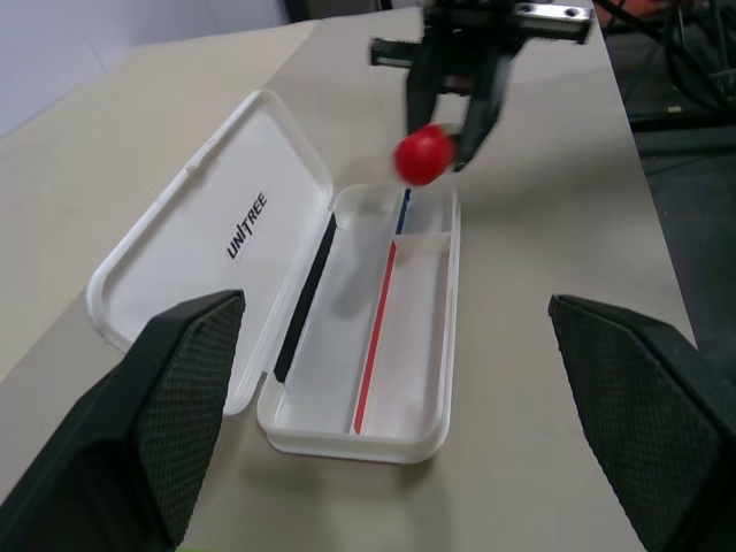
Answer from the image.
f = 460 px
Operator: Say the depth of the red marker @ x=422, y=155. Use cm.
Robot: 20.8cm
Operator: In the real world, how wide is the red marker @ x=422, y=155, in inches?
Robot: 1.2in
